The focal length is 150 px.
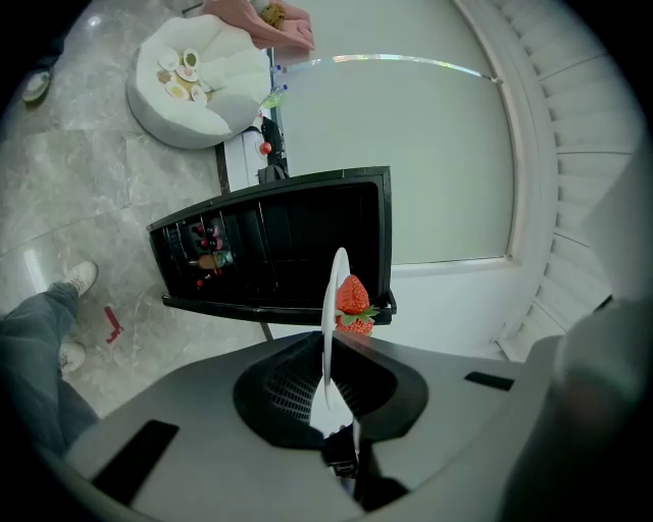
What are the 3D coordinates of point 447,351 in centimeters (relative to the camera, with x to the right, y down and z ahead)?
(130.3, 100.1, 125.9)

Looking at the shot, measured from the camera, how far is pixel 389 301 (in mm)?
387

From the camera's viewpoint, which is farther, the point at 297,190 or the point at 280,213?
the point at 280,213

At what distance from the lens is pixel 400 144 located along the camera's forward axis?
0.861 metres

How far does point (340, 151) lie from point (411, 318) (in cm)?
141.2

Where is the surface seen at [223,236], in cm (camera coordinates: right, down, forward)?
(-50.4, -11.2, 67.3)

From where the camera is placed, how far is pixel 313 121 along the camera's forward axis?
34.81 inches

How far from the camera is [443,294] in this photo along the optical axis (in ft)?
3.337

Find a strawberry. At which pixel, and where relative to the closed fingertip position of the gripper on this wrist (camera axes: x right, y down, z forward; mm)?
(352, 299), offset (16, -16, 26)

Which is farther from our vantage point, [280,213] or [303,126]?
[303,126]

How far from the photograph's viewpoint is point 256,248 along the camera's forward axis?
0.707 meters

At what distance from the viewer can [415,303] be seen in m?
1.081

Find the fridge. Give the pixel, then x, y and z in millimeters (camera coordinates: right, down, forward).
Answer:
(277, 239), at (-224, -89, 677)

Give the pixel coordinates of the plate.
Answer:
(329, 335)

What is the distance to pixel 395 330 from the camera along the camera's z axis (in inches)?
48.05

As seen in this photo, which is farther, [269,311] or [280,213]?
[280,213]

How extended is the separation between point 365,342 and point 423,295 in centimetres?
122.4

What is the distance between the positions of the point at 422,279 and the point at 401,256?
267 millimetres

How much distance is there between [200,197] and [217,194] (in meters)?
0.160

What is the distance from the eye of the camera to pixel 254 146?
0.815 metres
